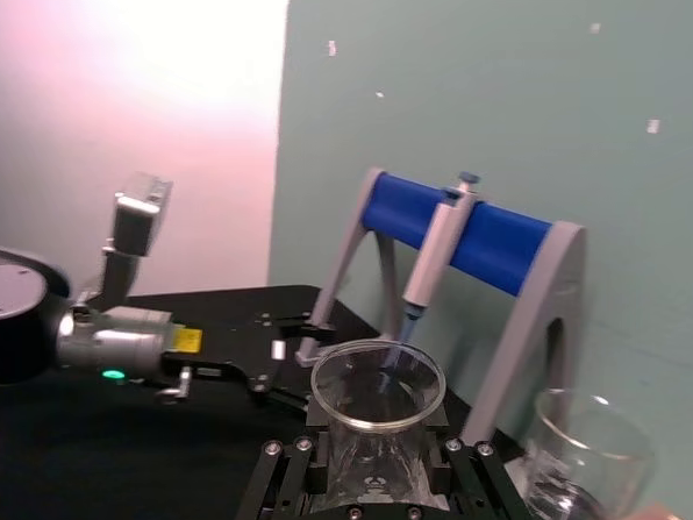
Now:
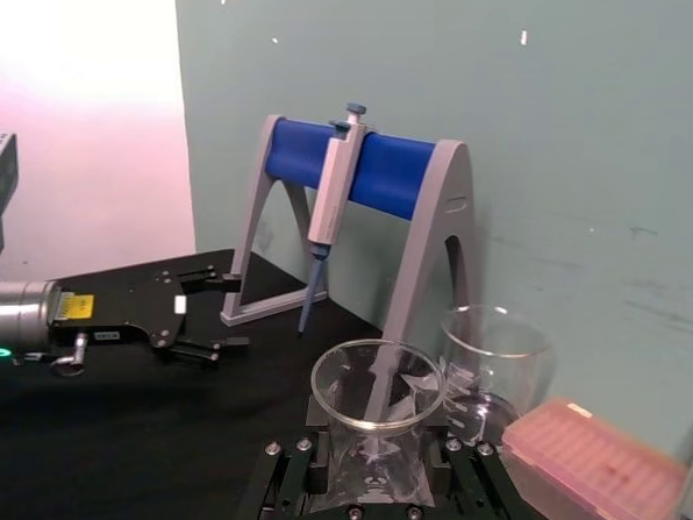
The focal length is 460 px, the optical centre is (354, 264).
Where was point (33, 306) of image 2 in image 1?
[150, 336]
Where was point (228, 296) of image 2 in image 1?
[306, 338]
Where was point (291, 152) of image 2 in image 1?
[391, 208]
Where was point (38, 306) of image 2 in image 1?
[155, 336]
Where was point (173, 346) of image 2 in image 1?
[270, 392]
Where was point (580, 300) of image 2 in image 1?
[692, 404]
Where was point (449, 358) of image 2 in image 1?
[541, 445]
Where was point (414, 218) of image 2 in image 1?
[522, 294]
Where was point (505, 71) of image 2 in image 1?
[627, 157]
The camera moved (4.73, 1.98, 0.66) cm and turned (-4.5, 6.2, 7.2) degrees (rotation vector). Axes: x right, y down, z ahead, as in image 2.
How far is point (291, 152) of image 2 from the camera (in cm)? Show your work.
In image 1: (391, 208)
Lens distortion: small
Corrected for the turn = (391, 208) rotated by (4.5, -6.2, -7.2) degrees = (332, 170)
Shift in x = 332 - 291 = 41 px
Pixels from centre = 332 - 354 = -22 px
Depth = (focal length * move right - pixels from centre * move ahead) / shift = (460 * 4.73 - (-22) * 0.66) / 41 = (2175.8 - (-14.52)) / 41 = 2190.32 / 41 = 53.4 cm
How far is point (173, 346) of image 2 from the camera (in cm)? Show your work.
In image 1: (270, 392)
Lens distortion: small
Corrected for the turn = (270, 392) rotated by (4.5, -6.2, -7.2) degrees = (234, 369)
Shift in x = 234 - 173 = 61 px
Pixels from centre = 234 - 354 = -120 px
Depth = (focal length * move right - pixels from centre * move ahead) / shift = (460 * 4.73 - (-120) * 0.66) / 61 = (2175.8 - (-79.2)) / 61 = 2255 / 61 = 37.0 cm
